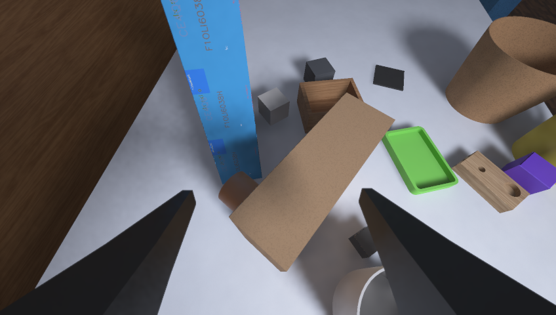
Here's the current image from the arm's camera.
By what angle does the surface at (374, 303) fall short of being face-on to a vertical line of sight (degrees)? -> around 0 deg
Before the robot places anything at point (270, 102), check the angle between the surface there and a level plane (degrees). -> around 0 deg
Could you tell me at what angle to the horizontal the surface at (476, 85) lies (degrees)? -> around 81 deg
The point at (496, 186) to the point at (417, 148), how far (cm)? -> around 10.1 centimetres
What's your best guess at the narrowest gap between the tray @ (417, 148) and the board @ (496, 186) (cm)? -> around 1.3 centimetres
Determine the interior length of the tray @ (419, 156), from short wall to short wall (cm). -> around 9.1 centimetres
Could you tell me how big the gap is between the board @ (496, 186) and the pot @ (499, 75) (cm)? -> around 7.6 centimetres
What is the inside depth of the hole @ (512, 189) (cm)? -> around 0.7 centimetres
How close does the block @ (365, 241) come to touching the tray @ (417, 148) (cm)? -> around 8.6 centimetres
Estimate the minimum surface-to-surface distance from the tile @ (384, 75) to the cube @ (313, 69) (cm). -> around 8.2 centimetres
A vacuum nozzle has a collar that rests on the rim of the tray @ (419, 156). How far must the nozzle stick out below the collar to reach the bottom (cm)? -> around 0.9 centimetres
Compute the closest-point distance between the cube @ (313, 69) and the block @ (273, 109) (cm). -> around 6.7 centimetres
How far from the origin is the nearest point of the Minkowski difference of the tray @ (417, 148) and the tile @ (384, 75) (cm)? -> around 8.9 centimetres
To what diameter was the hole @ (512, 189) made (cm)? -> around 2.0 centimetres
